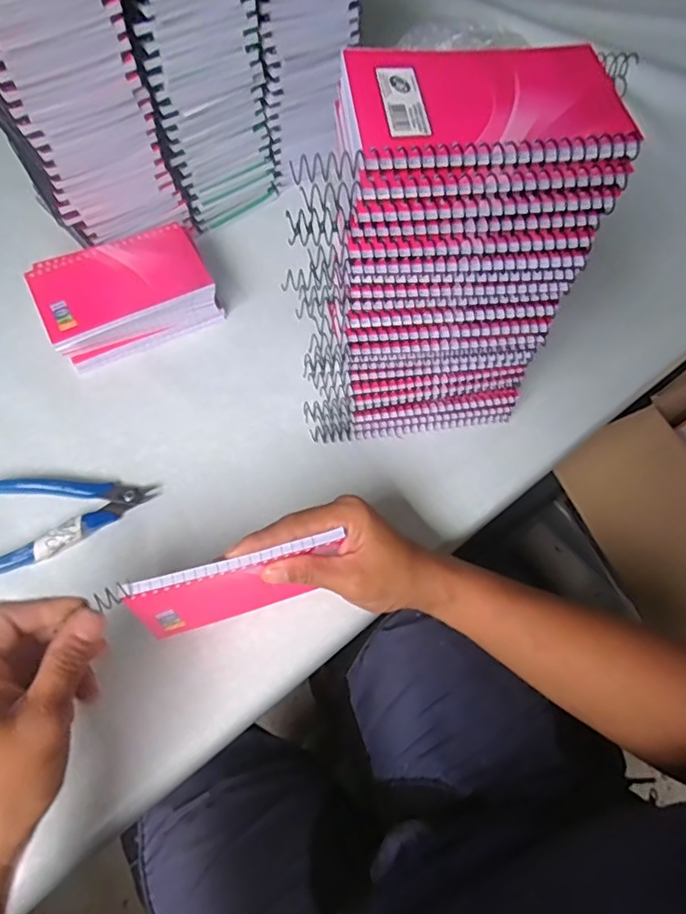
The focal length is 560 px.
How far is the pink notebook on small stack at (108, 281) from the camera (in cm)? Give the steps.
Opposite edges: (39, 315), (204, 263)
Physical span ~ 14.1 cm
Span in the image = sqrt((204 - 39)**2 + (315 - 263)**2) = 173 px
Distance = focal length * physical span / span in the image = 560 * 14.1 / 173 = 45.6 cm
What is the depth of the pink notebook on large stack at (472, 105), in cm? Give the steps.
Opposite edges: (340, 103), (620, 98)
Physical span ~ 13.4 cm
Span in the image = sqrt((620 - 340)**2 + (103 - 98)**2) = 280 px
Distance = focal length * physical span / span in the image = 560 * 13.4 / 280 = 26.8 cm
